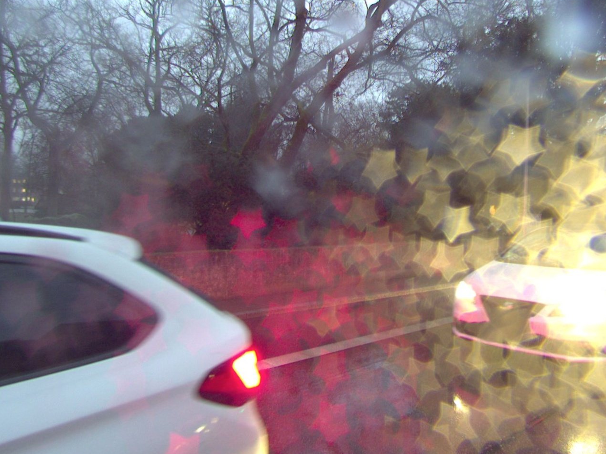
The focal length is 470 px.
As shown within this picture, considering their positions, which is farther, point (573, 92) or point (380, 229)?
point (573, 92)

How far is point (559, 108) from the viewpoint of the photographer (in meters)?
21.1

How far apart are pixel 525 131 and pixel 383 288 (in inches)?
473

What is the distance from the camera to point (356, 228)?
1183 cm

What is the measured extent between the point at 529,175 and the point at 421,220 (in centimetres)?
763

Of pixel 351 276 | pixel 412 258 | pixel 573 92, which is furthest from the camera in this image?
pixel 573 92

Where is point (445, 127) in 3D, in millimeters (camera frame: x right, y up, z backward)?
(4456, 2994, -14799)

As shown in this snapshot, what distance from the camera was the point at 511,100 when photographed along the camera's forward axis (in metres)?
19.3

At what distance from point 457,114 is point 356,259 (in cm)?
819

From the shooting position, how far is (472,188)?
15.3 meters

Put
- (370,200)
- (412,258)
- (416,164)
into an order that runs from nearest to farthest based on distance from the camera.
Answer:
(412,258), (370,200), (416,164)

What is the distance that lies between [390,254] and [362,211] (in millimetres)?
1508

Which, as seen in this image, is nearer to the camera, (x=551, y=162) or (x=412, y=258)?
(x=412, y=258)

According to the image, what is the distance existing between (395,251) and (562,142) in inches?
474

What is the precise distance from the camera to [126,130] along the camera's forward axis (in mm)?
32981

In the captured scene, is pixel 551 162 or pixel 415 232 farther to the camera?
pixel 551 162

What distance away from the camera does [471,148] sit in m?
16.3

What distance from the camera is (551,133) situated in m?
21.1

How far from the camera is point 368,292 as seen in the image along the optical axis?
8.98 m

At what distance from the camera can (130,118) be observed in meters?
32.0

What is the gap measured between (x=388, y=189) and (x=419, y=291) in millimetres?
3749

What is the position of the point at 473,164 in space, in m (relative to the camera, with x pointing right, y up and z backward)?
(5.29, 1.86, -14.79)

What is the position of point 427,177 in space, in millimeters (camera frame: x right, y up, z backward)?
(3827, 1476, -14616)
